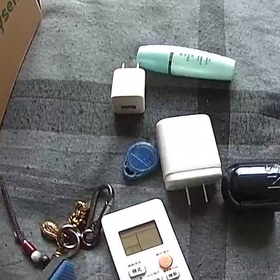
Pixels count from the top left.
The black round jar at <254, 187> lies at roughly 18.3 centimetres from the camera.
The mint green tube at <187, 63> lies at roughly 24.3 centimetres from the camera.
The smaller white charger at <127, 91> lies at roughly 23.0 centimetres from the camera.
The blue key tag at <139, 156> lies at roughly 22.4 centimetres from the camera.
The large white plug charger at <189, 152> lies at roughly 20.6 centimetres from the camera.
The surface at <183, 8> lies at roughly 29.9 centimetres from the camera.
